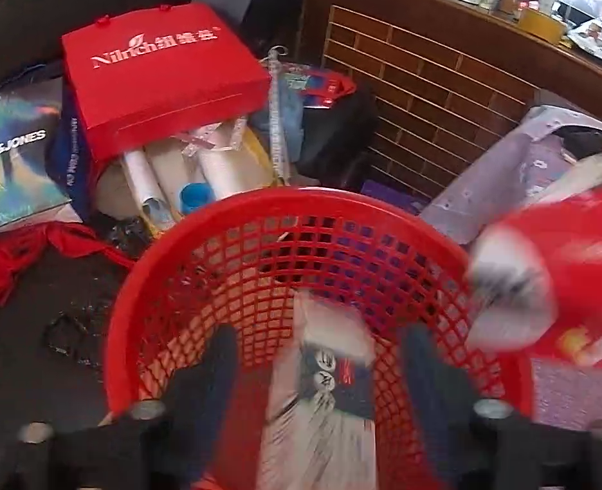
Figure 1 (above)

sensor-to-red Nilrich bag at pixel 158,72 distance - 0.622 m.
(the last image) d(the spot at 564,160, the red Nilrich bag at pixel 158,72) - 0.654 m.
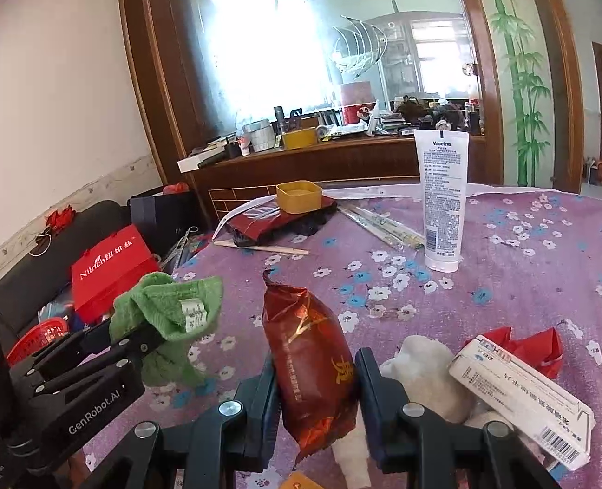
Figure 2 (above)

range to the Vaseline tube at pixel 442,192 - 0.270 m.
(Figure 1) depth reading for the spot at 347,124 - 0.896 m.
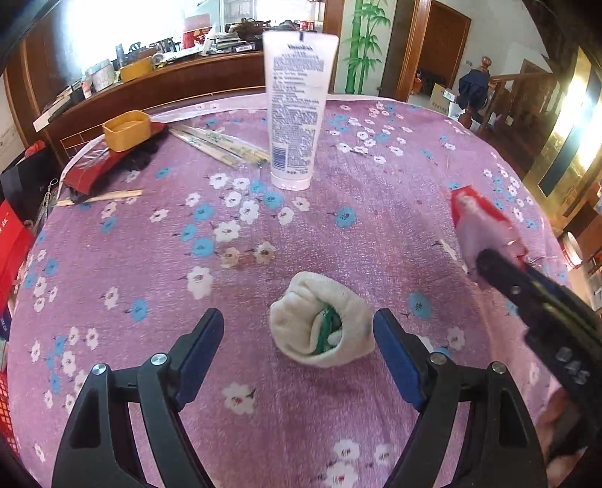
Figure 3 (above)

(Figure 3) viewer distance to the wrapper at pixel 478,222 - 0.117 m.
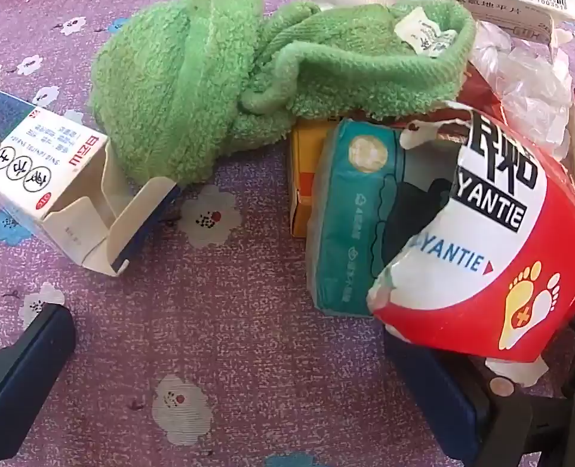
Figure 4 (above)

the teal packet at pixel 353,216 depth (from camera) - 0.093 m.
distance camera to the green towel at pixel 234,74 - 0.091 m.
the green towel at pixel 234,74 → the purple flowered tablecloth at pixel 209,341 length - 0.079 m.
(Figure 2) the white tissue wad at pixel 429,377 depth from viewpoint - 0.141 m.
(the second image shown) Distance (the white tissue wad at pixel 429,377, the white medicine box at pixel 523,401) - 0.060 m.
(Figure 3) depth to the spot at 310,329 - 0.131 m.
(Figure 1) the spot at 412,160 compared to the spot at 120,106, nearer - The spot at 120,106.
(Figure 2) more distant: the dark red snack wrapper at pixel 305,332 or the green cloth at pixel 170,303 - The green cloth.
